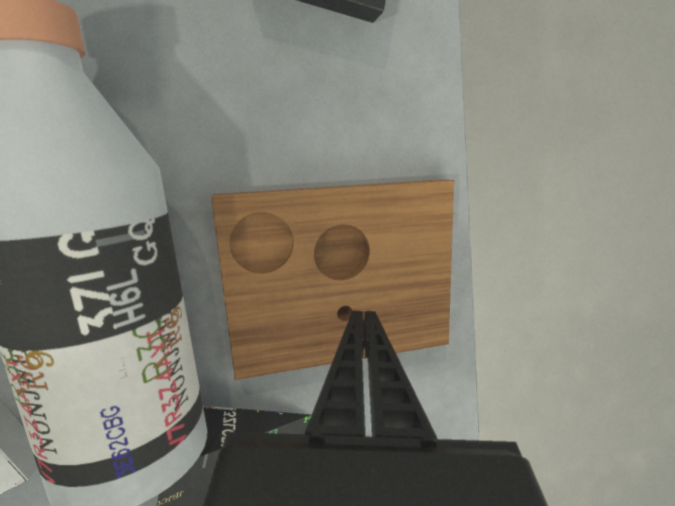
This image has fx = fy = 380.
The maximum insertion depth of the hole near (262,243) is 0.5 centimetres.
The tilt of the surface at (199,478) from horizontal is 32°.
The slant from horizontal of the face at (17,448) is 90°.
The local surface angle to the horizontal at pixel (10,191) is 6°.
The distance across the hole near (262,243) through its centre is 3.2 centimetres.
